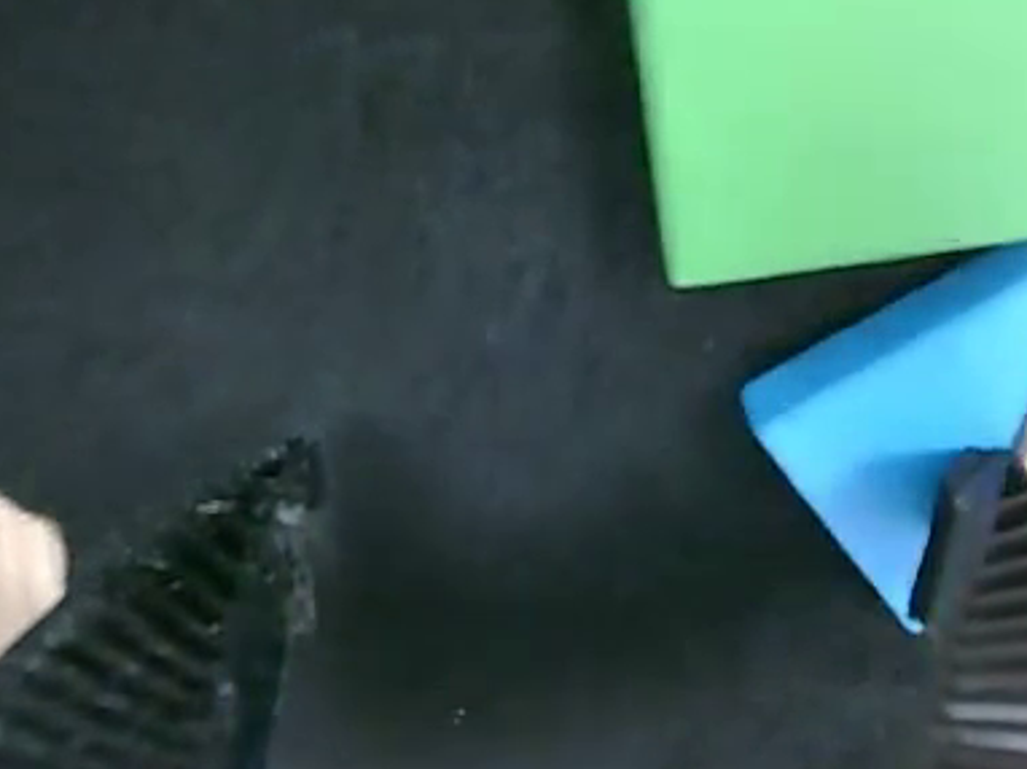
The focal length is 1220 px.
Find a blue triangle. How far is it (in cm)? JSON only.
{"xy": [915, 426], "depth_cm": 11.7}
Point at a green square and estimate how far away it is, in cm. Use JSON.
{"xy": [877, 17], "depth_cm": 9.5}
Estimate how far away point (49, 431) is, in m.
0.135
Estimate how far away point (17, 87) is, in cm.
11.5
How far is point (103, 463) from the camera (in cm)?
13.7
